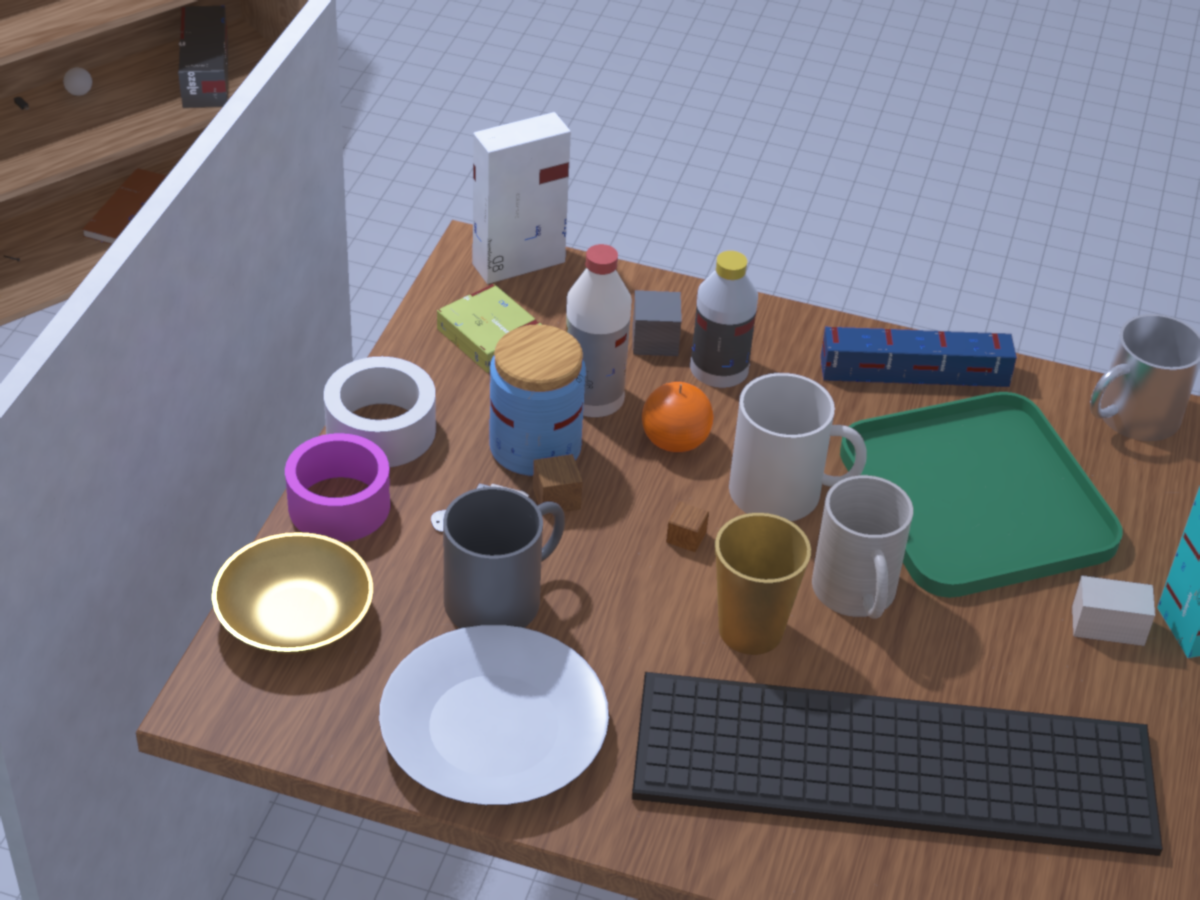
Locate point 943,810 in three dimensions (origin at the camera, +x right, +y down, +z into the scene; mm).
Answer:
(282, 296, 1694)

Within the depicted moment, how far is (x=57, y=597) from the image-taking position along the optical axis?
1830 mm

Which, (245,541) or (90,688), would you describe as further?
(245,541)

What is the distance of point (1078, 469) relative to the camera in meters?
1.990

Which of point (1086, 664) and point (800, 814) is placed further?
point (1086, 664)

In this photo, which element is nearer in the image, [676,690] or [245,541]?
[676,690]

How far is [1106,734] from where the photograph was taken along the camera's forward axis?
1.756 meters

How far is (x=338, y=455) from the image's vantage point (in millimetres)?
1940

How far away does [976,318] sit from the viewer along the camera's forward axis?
3319 millimetres

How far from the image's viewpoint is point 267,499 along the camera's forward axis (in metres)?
2.296

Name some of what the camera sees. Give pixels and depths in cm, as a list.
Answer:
- bottle (724, 323): 202.0 cm
- tray (987, 494): 198.0 cm

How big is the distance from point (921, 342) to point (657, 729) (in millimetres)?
555

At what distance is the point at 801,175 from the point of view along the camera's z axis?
357.7cm

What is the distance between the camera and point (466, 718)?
5.750 ft

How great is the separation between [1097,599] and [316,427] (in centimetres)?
96.6

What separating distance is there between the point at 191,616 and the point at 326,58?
597 millimetres

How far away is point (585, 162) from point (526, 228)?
1449 millimetres

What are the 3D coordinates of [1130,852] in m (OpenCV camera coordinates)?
(0.433, 0.329, 1.686)
